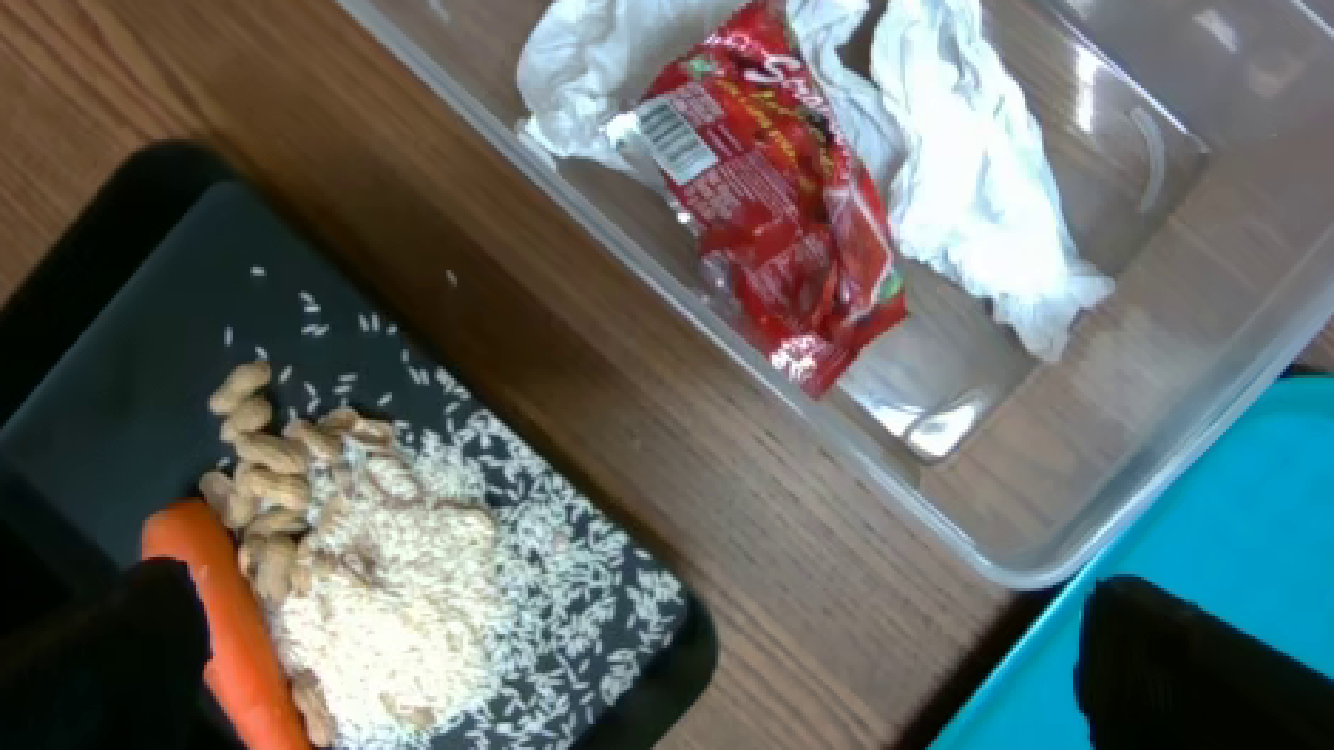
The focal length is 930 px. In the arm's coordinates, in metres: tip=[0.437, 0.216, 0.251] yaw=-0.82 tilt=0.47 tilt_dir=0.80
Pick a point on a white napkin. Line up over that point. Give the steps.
White napkin: pixel (940, 126)
Where the gripper would land: (661, 384)
Gap right in the image ~ 0.095 m
Gap up in the image ~ 0.092 m
Image right, in the arm's axes = (cos(yaw), sin(yaw)) = (cos(-0.82), sin(-0.82)) = (0.682, -0.731)
Image up, in the arm's axes = (-sin(yaw), cos(yaw)) = (0.731, 0.682)
Move = gap right * image right + gap up * image up = 0.095 * (0.682, -0.731) + 0.092 * (0.731, 0.682) = (0.132, -0.007) m
Target = tip + move = (0.437, 0.216) + (0.132, -0.007) = (0.569, 0.209) m
Length of the move = sqrt(0.132**2 + (-0.007)**2) = 0.132 m
Lined up before moving (within 0.02 m)? 0.132 >= 0.02, so no
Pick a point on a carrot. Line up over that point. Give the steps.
Carrot: pixel (183, 532)
Where the gripper would land: (661, 384)
Gap right in the image ~ -0.173 m
Gap up in the image ~ -0.053 m
Image right, in the arm's axes = (cos(yaw), sin(yaw)) = (cos(-0.82), sin(-0.82)) = (0.682, -0.731)
Image up, in the arm's axes = (-sin(yaw), cos(yaw)) = (0.731, 0.682)
Move = gap right * image right + gap up * image up = -0.173 * (0.682, -0.731) + (-0.053) * (0.731, 0.682) = (-0.157, 0.090) m
Target = tip + move = (0.437, 0.216) + (-0.157, 0.090) = (0.280, 0.306) m
Length of the move = sqrt((-0.157)**2 + 0.090**2) = 0.181 m
Lined up before moving (within 0.02 m)? 0.181 >= 0.02, so no
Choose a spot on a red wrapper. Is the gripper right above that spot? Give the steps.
Red wrapper: pixel (733, 123)
Where the gripper would land: (661, 384)
Gap right in the image ~ 0.023 m
Gap up in the image ~ 0.089 m
Image right, in the arm's axes = (cos(yaw), sin(yaw)) = (cos(-0.82), sin(-0.82)) = (0.682, -0.731)
Image up, in the arm's axes = (-sin(yaw), cos(yaw)) = (0.731, 0.682)
Move = gap right * image right + gap up * image up = 0.023 * (0.682, -0.731) + 0.089 * (0.731, 0.682) = (0.081, 0.044) m
Target = tip + move = (0.437, 0.216) + (0.081, 0.044) = (0.518, 0.260) m
Length of the move = sqrt(0.081**2 + 0.044**2) = 0.092 m
Lined up (within 0.02 m)? 0.092 >= 0.02, so no
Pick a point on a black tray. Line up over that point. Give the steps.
Black tray: pixel (21, 549)
Where the gripper would land: (661, 384)
Gap right in the image ~ -0.251 m
Gap up in the image ~ -0.068 m
Image right, in the arm's axes = (cos(yaw), sin(yaw)) = (cos(-0.82), sin(-0.82)) = (0.682, -0.731)
Image up, in the arm's axes = (-sin(yaw), cos(yaw)) = (0.731, 0.682)
Move = gap right * image right + gap up * image up = -0.251 * (0.682, -0.731) + (-0.068) * (0.731, 0.682) = (-0.221, 0.137) m
Target = tip + move = (0.437, 0.216) + (-0.221, 0.137) = (0.216, 0.353) m
Length of the move = sqrt((-0.221)**2 + 0.137**2) = 0.260 m
Lined up before moving (within 0.02 m)? 0.260 >= 0.02, so no
